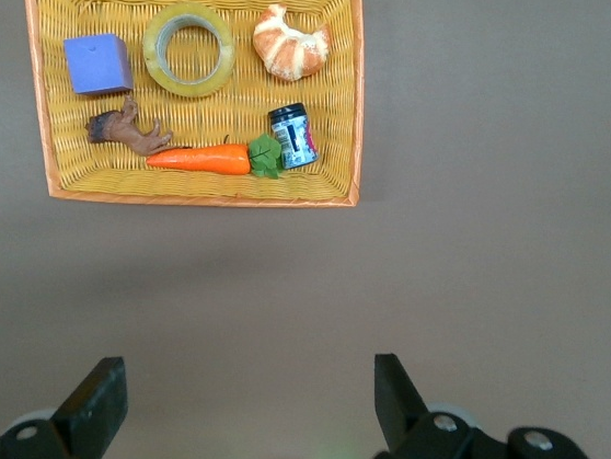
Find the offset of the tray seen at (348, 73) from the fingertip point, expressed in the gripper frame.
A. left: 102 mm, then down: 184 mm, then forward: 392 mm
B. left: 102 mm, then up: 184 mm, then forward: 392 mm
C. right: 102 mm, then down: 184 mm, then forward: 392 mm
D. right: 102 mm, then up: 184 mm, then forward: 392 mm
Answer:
D
